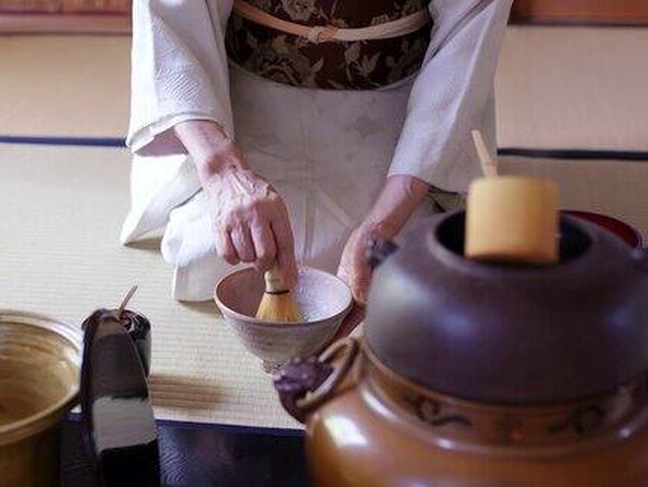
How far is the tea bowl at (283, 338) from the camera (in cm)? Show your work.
Edge pixels: (215, 302), (352, 302)
Physical span ≈ 20.0 cm
Span in the image = 352 − 215 = 137 px
Focal length ≈ 1030 px
Distance = focal length × physical span ÷ span in the image = 1030 × 20.0 ÷ 137 = 150.4 cm
